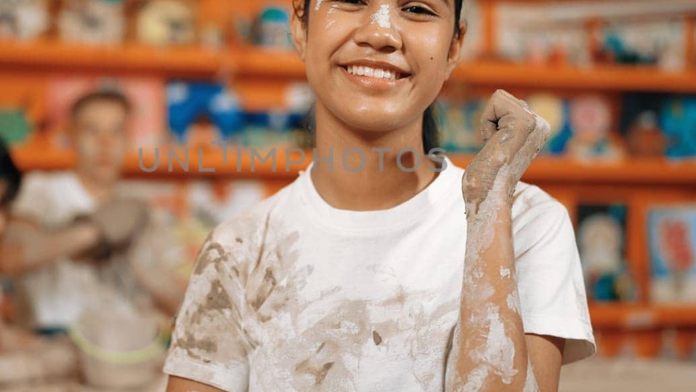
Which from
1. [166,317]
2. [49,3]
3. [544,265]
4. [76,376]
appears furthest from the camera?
[49,3]

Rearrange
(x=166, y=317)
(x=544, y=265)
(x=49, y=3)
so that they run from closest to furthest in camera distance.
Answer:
(x=544, y=265), (x=166, y=317), (x=49, y=3)

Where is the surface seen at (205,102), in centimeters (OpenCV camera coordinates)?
(-55, -36, 331)

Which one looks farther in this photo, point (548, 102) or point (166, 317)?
point (548, 102)

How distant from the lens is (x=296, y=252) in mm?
983

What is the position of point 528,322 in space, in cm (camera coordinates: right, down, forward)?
(18, 12, 88)

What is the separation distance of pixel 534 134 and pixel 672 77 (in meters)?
3.08

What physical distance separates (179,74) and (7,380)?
1.73 meters

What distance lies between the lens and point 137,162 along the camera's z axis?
312 cm

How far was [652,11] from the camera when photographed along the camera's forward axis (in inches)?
147

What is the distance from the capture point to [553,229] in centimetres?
92

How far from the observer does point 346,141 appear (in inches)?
38.5

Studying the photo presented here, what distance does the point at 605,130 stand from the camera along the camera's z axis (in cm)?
384

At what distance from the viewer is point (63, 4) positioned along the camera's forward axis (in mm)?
3166

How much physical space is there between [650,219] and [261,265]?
126 inches

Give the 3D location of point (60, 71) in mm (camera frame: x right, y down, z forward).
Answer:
(-1096, -473, 3249)

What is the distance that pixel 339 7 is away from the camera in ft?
3.10

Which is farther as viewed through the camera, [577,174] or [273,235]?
[577,174]

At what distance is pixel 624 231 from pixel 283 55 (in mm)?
1655

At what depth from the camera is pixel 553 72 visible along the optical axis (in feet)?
11.6

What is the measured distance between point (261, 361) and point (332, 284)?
11 cm

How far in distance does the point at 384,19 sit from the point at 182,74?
2527mm

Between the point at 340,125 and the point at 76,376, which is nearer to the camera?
the point at 340,125
